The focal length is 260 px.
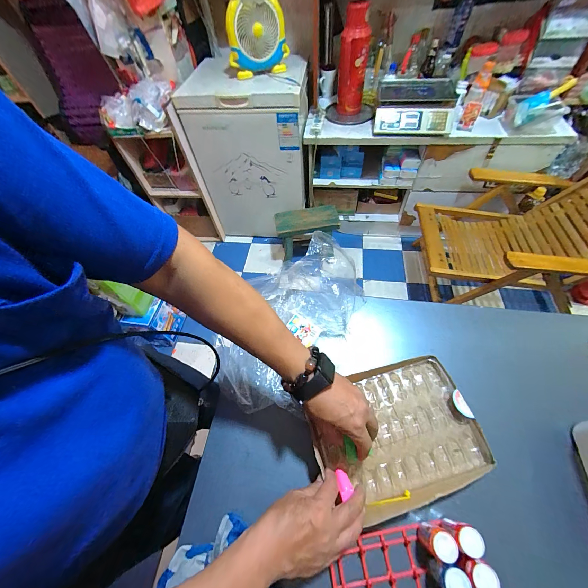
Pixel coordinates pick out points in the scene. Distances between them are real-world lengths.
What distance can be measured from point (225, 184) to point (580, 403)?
1546mm

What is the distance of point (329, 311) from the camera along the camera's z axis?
0.533 meters

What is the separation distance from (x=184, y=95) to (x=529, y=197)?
1.769 metres

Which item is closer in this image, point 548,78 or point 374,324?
point 374,324

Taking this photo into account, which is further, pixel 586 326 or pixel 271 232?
pixel 271 232

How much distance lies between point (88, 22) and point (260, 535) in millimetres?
1864

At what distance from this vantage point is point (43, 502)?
18.8 centimetres

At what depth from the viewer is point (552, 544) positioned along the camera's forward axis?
40.1 cm

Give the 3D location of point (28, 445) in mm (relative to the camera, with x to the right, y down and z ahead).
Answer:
(-195, 111, 188)

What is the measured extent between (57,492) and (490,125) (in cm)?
170.0

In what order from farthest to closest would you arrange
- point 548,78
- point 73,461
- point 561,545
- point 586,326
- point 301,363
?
point 548,78, point 586,326, point 561,545, point 301,363, point 73,461

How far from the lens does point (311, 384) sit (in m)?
0.324

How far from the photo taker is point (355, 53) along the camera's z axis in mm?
1151

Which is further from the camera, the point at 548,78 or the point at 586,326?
the point at 548,78

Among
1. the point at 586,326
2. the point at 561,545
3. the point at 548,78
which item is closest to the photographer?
the point at 561,545

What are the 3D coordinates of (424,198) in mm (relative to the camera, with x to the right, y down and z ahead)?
(713, -521, 1403)

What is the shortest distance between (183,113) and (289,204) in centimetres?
64.8

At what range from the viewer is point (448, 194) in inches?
53.77

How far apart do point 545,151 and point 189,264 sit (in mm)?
1612

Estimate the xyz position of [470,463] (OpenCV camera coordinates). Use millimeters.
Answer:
(273, 262, 394)

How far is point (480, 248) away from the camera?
1.505 m

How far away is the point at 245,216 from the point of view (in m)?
1.590

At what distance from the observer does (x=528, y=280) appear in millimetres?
1098
